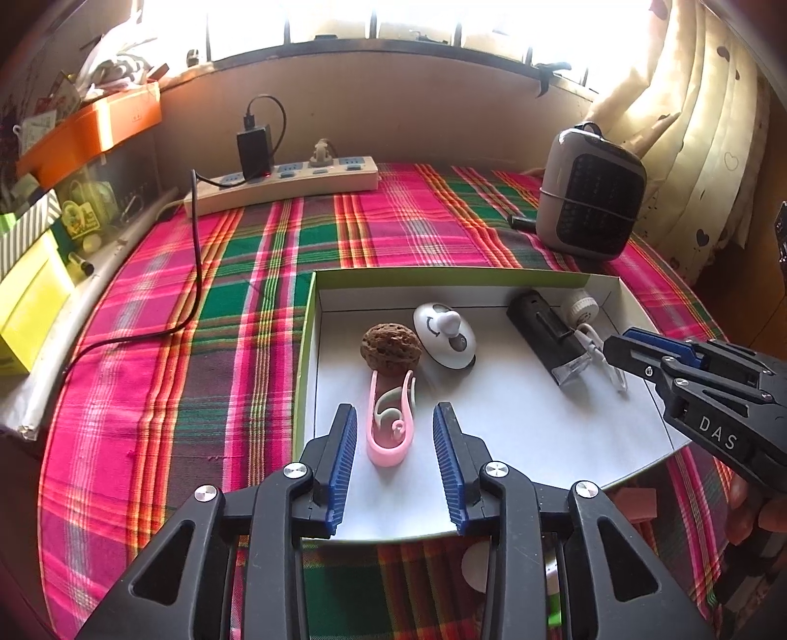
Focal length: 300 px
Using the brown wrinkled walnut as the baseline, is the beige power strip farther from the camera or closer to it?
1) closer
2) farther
2
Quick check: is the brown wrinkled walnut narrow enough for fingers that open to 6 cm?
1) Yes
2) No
1
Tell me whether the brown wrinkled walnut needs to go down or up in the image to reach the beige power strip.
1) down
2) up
2
